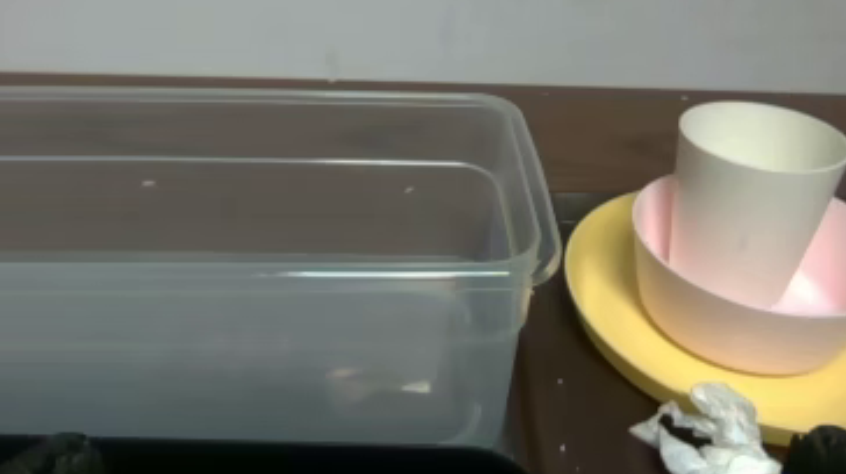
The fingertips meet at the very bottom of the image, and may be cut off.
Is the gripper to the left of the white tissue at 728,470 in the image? yep
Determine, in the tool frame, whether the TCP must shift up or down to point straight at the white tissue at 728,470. down
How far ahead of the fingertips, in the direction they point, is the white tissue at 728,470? about 5.1 inches
